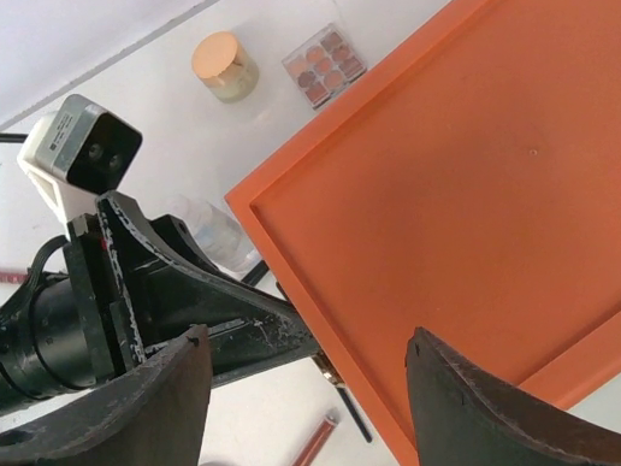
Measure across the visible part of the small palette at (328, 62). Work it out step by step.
Actual size: about 6.5 cm
Edge pixels: (297, 86), (350, 46)
Size in the image = sqrt((350 - 297)^2 + (86 - 46)^2) = 66 px
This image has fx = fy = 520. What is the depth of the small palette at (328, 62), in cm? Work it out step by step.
Depth = focal length * actual size / size in the image = 520 * 6.5 / 66 = 51.2 cm
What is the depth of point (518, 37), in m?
0.214
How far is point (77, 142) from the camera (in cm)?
25.6
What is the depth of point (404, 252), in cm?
21.0
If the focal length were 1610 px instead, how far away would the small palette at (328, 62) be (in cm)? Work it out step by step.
Depth = focal length * actual size / size in the image = 1610 * 6.5 / 66 = 158.6 cm
